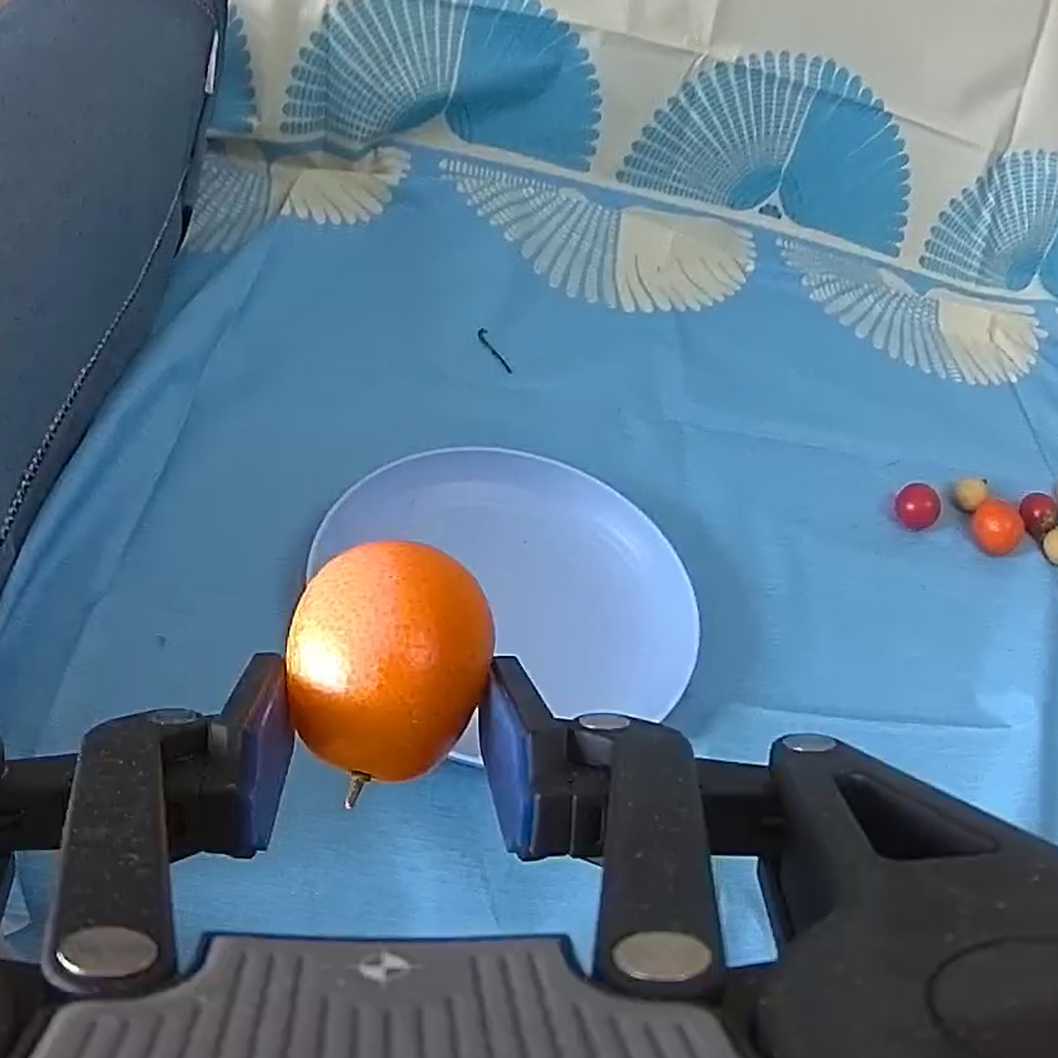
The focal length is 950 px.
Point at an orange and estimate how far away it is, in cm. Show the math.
Pixel: (392, 629)
Opposite edges: (362, 776), (412, 542)
Size in the image = √((412 - 362)² + (776 - 542)²) = 239 px
Real size ≈ 3.6 cm
Distance from the camera = focal length · real size / size in the image = 950 · 3.6 / 239 = 14.3 cm
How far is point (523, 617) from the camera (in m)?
0.465
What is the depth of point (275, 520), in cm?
49.7
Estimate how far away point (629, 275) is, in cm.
68.6
